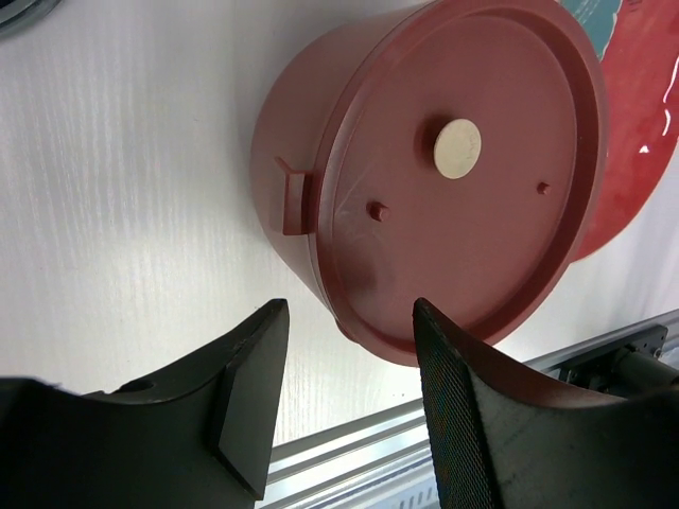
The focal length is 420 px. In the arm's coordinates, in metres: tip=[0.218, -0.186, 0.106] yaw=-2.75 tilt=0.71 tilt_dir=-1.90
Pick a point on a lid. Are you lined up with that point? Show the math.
Lid: pixel (463, 140)
Spot straight below the gripper: (347, 308)
Offset right in the image ~ 0.044 m
Offset up in the image ~ 0.057 m
Image right, in the arm's axes = (cos(yaw), sin(yaw)) = (cos(-2.75), sin(-2.75)) = (-0.924, -0.382)
Image up, in the arm's axes = (-sin(yaw), cos(yaw)) = (0.382, -0.924)
Move = offset right * image right + offset up * image up = 0.044 * (-0.924, -0.382) + 0.057 * (0.382, -0.924) = (-0.019, -0.069) m
New position = tip + move = (0.218, -0.186) + (-0.019, -0.069) = (0.199, -0.255) m
Length of the move = sqrt((-0.019)**2 + (-0.069)**2) = 0.072 m
Lined up (within 0.02 m)? 0.072 >= 0.02, so no
